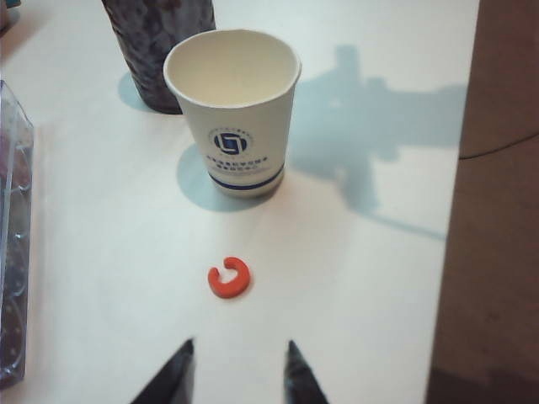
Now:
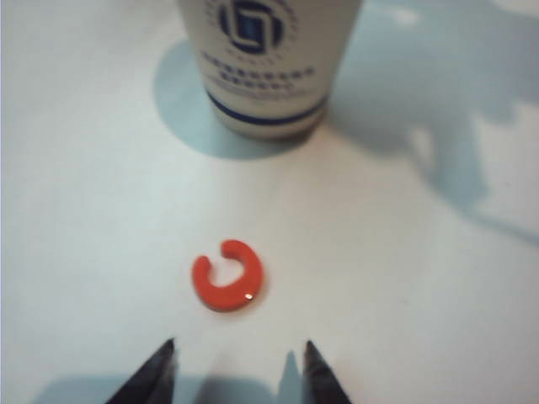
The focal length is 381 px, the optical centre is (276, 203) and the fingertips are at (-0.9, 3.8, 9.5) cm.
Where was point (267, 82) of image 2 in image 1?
[242, 167]
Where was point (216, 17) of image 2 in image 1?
[213, 140]
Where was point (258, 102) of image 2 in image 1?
[239, 177]
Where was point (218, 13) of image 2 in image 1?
[214, 138]
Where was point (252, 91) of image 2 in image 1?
[234, 172]
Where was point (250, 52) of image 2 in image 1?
[231, 154]
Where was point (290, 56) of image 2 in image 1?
[253, 153]
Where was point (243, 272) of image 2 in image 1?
[238, 275]
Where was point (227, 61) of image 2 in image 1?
[220, 158]
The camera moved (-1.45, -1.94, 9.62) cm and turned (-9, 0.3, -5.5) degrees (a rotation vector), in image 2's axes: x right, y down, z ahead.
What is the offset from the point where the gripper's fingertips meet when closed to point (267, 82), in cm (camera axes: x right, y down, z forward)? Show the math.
Match in image 1: (242, 167)
Lens distortion: small
Without the rotation = (242, 167) rotated by (9, -0.3, 5.5) degrees = (246, 102)
Shift in x = 246 − 267 = -21 px
Pixels from centre = 246 − 276 = -30 px
Depth = (focal length × move right − pixels from centre × move ahead) / shift = (381 × (-1.45) − (-30) × 9.62) / (-21) = (-552.45 − (-288.6)) / (-21) = -263.85 / (-21) = 12.6 cm
Right of the camera = (x − centre x) × depth / focal length = (267 − 276) × 12.6 / 381 = -0.3 cm
Down from the camera = (y − centre y) × depth / focal length = (82 − 203) × 12.6 / 381 = -4.0 cm
Offset = (right, down, depth) − fingertips = (-0.3, -4.0, 12.6) − (-0.9, 3.8, 9.5) = (0.6, -7.8, 3.1) cm
Between the fingers? no
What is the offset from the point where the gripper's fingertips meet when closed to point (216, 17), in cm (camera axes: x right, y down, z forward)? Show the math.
Match in image 1: (213, 140)
Lens distortion: small
Without the rotation = (213, 140) rotated by (9, -0.3, 5.5) degrees = (218, 70)
Shift in y = 70 − 17 = 53 px
Pixels from centre = 70 − 203 = -133 px
Depth = (focal length × move down − pixels from centre × move ahead) / shift = (381 × (-1.94) − (-133) × 9.62) / 53 = (-739.14 − (-1279.46)) / 53 = 540.32 / 53 = 10.2 cm
Right of the camera = (x − centre x) × depth / focal length = (216 − 276) × 10.2 / 381 = -1.6 cm
Down from the camera = (y − centre y) × depth / focal length = (17 − 203) × 10.2 / 381 = -5.0 cm
Offset = (right, down, depth) − fingertips = (-1.6, -5.0, 10.2) − (-0.9, 3.8, 9.5) = (-0.7, -8.8, 0.7) cm
Between the fingers? no
